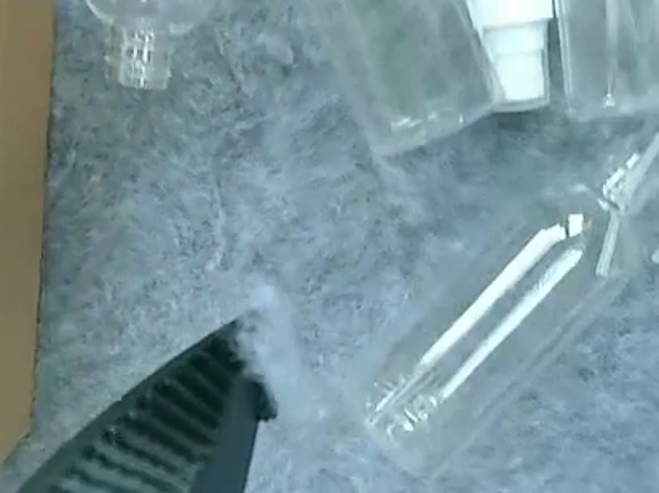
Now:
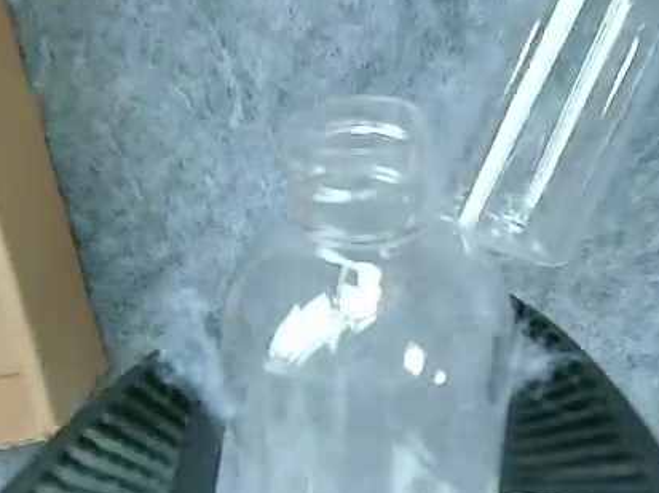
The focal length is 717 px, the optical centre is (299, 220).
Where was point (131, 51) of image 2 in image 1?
[143, 180]
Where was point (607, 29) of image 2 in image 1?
[521, 295]
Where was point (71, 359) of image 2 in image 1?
[9, 429]
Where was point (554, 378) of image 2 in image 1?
on the gripper
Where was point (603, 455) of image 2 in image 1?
on the gripper
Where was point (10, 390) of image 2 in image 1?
out of view
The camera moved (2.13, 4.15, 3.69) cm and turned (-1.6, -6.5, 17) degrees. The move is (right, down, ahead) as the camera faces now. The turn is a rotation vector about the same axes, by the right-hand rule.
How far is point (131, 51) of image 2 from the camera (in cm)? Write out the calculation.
In image 1: (143, 180)
Lens distortion: small
Corrected for the turn = (143, 180) rotated by (1.6, 6.5, -17) degrees = (218, 196)
Shift in y = 196 - 51 = 145 px
Pixels from centre = 196 - 220 = -24 px
Depth = (focal length * move down - pixels from centre * move ahead) / shift = (717 * 4.15 - (-24) * 3.69) / 145 = (2975.55 - (-88.56)) / 145 = 3064.11 / 145 = 21.1 cm
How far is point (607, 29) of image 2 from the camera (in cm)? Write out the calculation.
In image 1: (521, 295)
Lens distortion: small
Corrected for the turn = (521, 295) rotated by (1.6, 6.5, -17) degrees = (622, 195)
Shift in y = 195 - 29 = 166 px
Pixels from centre = 195 - 220 = -25 px
Depth = (focal length * move down - pixels from centre * move ahead) / shift = (717 * 4.15 - (-25) * 3.69) / 166 = (2975.55 - (-92.25)) / 166 = 3067.8 / 166 = 18.5 cm
